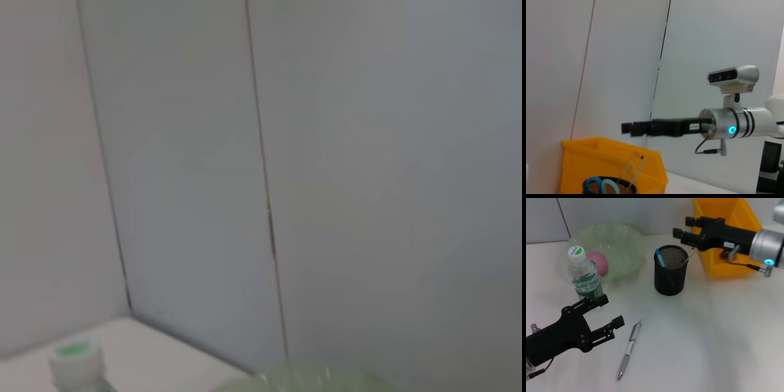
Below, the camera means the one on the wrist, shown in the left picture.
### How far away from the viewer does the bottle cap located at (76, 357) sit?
307 millimetres

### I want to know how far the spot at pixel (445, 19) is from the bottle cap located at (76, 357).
330 millimetres

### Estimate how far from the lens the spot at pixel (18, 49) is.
709 millimetres

